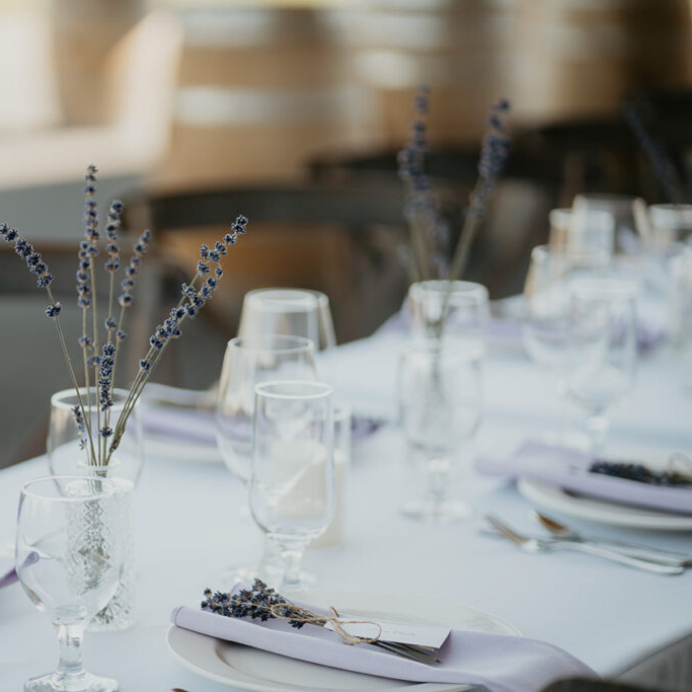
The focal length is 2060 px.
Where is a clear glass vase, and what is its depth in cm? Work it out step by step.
Position in the image: (113, 470)
Edge pixels: (82, 387), (126, 628)
Apparent span = sqrt((126 - 82)^2 + (628 - 387)^2) = 245 px
Actual span: about 18.9 cm
Distance from the camera = focal length * actual span / apparent span = 2060 * 18.9 / 245 = 158.9 cm
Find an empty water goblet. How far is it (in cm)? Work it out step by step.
Position in the image: (241, 408)
Edge pixels: (239, 581), (261, 336)
Apparent span = sqrt((261 - 239)^2 + (581 - 336)^2) = 246 px
Actual span: about 20.0 cm
Distance from the camera = focal length * actual span / apparent span = 2060 * 20.0 / 246 = 167.5 cm
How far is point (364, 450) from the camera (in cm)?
192.1
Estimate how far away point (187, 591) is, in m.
1.554
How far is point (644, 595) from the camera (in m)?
1.549
